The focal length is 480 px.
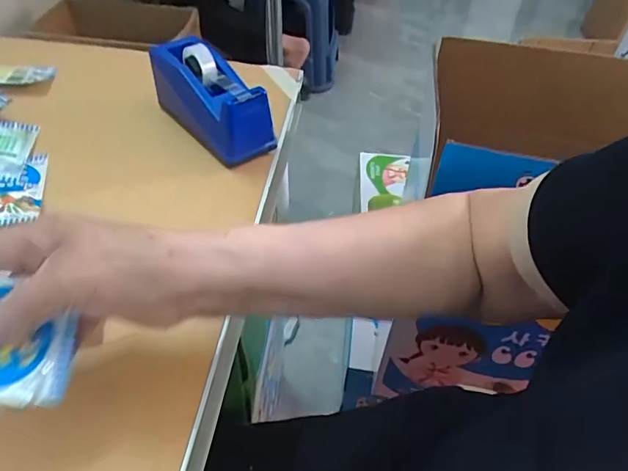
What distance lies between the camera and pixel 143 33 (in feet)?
4.860

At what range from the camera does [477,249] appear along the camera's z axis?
1.139 feet

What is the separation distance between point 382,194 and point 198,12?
77.1 cm

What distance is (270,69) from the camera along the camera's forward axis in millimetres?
600

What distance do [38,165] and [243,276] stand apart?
30.6cm

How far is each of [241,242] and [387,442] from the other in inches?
10.84

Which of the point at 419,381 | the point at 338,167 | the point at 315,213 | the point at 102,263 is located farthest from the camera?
the point at 338,167

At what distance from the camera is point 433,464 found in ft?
1.325

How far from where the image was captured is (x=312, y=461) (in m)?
0.445

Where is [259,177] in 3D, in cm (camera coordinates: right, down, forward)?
(-5.5, -5.9, 48.3)

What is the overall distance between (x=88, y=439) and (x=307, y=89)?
1634 millimetres

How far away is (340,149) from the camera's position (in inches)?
59.20

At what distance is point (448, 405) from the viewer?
0.463 meters

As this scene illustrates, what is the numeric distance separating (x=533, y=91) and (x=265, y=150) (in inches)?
13.88

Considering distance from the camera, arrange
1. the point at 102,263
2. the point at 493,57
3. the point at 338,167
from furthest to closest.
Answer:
the point at 338,167 → the point at 493,57 → the point at 102,263

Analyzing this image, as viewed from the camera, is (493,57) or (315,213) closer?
(493,57)

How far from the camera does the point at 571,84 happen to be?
1.894 feet

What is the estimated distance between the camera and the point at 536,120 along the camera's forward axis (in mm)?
631

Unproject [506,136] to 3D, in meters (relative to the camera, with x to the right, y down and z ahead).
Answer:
(0.263, -0.135, 0.654)

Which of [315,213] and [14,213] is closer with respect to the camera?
[14,213]

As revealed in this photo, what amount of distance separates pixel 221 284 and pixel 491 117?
493 millimetres

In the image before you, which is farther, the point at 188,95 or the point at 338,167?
the point at 338,167

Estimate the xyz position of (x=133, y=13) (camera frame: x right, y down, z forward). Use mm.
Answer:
(-538, -663, 1431)
